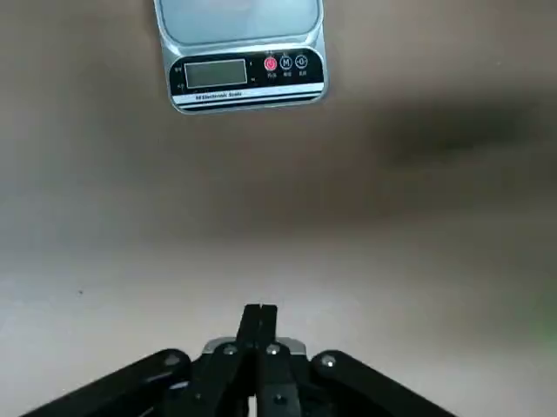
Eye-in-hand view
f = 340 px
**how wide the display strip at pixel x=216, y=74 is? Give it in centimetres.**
Around 2.3 cm across.

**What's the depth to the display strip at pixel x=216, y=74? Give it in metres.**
The depth is 0.304 m.

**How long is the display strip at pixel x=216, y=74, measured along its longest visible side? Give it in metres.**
That's around 0.054 m.

